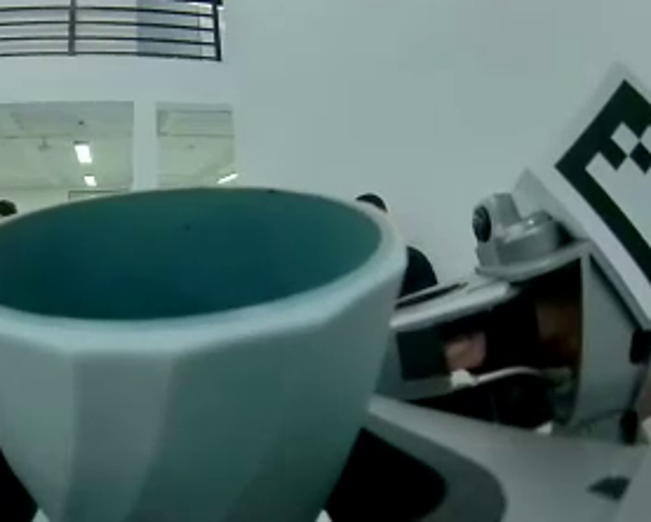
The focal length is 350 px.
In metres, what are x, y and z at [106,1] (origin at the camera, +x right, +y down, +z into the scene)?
(-1.939, -2.636, 2.518)

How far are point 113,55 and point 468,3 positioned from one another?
9.386 feet

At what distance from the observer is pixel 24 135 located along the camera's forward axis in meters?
2.892

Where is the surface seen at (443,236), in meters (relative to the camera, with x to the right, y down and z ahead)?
(0.485, -0.095, 1.560)

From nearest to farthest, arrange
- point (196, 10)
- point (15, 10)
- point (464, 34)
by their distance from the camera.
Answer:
point (464, 34), point (15, 10), point (196, 10)

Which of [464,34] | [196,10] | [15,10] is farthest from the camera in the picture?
[196,10]

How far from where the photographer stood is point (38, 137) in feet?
10.082

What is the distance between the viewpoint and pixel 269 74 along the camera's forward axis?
8.489ft

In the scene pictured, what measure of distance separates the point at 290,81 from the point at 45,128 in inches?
115.55

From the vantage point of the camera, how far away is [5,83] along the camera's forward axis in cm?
195.6

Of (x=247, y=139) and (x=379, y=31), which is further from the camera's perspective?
(x=247, y=139)

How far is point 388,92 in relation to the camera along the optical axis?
169.5cm

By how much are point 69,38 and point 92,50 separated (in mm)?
261

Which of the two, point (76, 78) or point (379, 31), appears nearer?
point (379, 31)

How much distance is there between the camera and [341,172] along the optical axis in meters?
2.054

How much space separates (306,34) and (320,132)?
687 millimetres

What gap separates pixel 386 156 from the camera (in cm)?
176.5

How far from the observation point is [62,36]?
7.566 feet

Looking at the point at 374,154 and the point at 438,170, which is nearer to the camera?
the point at 438,170

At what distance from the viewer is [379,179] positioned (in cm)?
182.1

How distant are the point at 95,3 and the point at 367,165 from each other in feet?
10.340

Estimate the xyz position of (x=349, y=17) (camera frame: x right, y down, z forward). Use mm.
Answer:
(220, -1310, 1799)

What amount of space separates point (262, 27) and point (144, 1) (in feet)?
4.814
